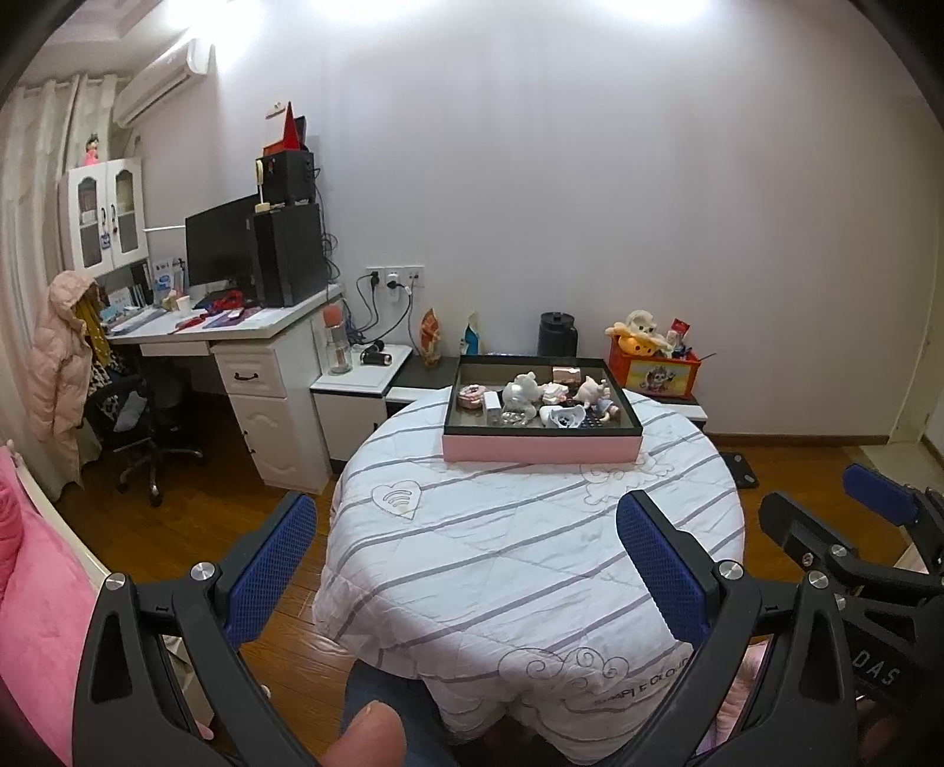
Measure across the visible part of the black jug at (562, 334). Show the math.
Real span ≈ 14.5 cm
Edges: (538, 334), (577, 334)
Span in the image = 577 - 538 = 39 px
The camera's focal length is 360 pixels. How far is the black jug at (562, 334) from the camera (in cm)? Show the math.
Distance from the camera = focal length × real span / span in the image = 360 × 14.5 / 39 = 133.8 cm
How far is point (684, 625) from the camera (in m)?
0.062
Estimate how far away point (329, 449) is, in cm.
143.2
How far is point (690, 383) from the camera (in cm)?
118.5
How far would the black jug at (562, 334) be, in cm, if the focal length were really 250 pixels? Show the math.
Distance from the camera = focal length × real span / span in the image = 250 × 14.5 / 39 = 92.9 cm
